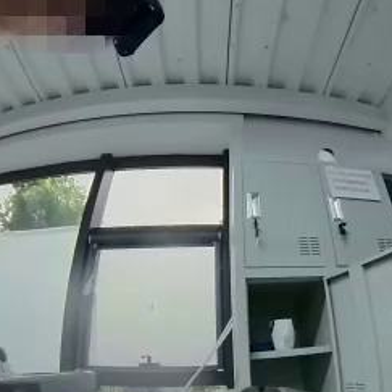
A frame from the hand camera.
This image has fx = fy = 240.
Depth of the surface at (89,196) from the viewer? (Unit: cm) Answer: approx. 174.3cm
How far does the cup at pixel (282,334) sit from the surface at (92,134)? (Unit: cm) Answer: approx. 179.5cm
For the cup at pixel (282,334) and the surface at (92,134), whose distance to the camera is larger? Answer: the surface at (92,134)
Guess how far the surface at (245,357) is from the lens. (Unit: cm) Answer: approx. 51.6cm
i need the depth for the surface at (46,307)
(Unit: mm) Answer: approx. 1370mm
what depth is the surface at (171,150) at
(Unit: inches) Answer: approx. 76.1in
